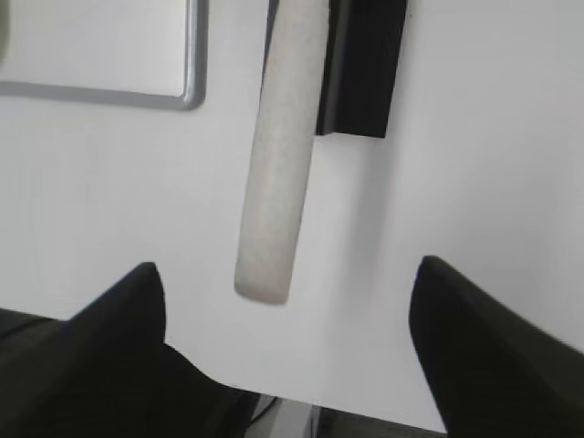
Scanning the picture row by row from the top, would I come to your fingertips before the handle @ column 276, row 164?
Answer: No.
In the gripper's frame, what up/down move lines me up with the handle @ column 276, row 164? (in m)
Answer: In the gripper's own frame, the vertical correction needed to align with the handle @ column 276, row 164 is 0.03 metres up.
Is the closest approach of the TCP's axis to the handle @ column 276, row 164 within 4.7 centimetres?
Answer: yes
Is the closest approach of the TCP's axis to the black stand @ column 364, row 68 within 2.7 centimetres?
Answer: no
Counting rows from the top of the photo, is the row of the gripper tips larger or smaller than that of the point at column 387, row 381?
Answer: The row number is smaller for the gripper tips.
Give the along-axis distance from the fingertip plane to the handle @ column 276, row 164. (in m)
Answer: Roughly 0.03 metres ahead of the tips.
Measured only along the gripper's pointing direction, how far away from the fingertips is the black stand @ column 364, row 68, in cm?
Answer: The black stand @ column 364, row 68: 16 centimetres.
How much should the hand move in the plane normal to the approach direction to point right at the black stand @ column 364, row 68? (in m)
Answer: Move the gripper 0.05 metres to the right and 0.04 metres up.
